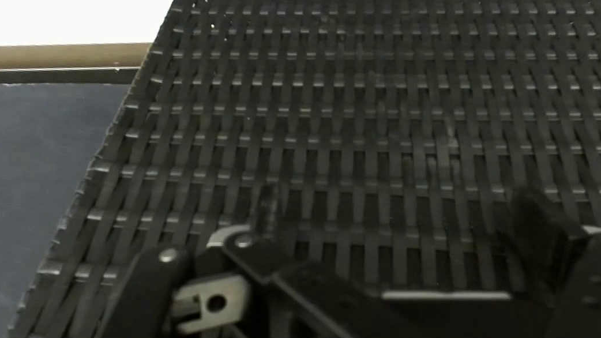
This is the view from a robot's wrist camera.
Work out how far the surface at [111, 39] is from the camera's viewpoint. Tell me briefly.
=> About 411mm from the camera.
Seen from the camera, which is farther off, the surface at [21, 257] or the surface at [356, 318]? Answer in a sentence.
=> My answer is the surface at [21, 257].
Distance from camera to the surface at [2, 310]: does it exceed 100mm?
=> yes
Let me know the depth of the surface at [82, 72]. Tell me briefly.
=> Roughly 385mm.
From where this photo was taken, how far away is the surface at [27, 188]? Tell me briefly.
=> Roughly 319mm.
